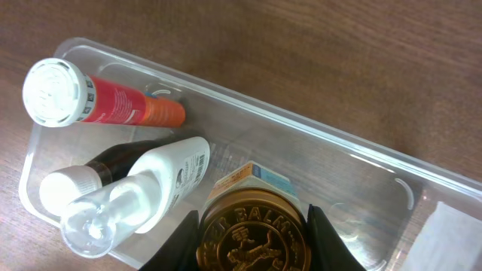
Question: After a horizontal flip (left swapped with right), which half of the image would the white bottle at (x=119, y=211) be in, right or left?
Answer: Right.

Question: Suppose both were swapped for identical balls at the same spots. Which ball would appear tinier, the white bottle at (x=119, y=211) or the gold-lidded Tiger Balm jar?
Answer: The white bottle.

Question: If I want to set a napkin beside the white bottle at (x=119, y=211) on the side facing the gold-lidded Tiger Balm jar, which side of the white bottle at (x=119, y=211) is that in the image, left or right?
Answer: Right.

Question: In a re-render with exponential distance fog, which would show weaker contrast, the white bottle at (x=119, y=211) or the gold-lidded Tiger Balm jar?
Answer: The white bottle.

